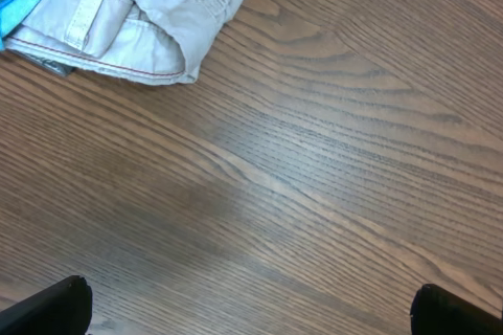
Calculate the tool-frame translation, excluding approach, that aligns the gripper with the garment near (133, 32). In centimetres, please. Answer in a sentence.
The in-plane displacement from the gripper axis to the garment near (133, 32) amounts to 7.6 cm to the left and 5.9 cm up.
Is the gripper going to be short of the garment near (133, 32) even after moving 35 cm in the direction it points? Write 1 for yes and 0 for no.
0
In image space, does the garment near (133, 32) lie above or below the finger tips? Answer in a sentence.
The garment near (133, 32) appears above the finger tips in the photo.
